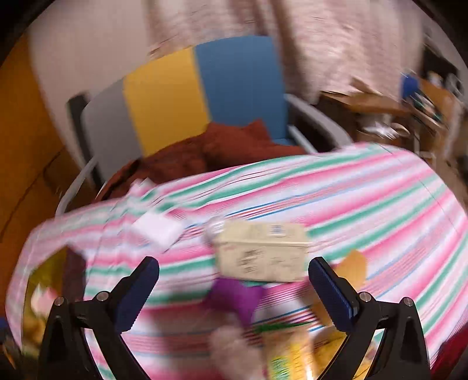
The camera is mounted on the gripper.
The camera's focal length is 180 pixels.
What is the true length of the beige box at (263, 251), not its size in pixels? Answer: 94 millimeters
What's the distance to the beige box at (263, 251) from the camera position? Answer: 178 millimeters
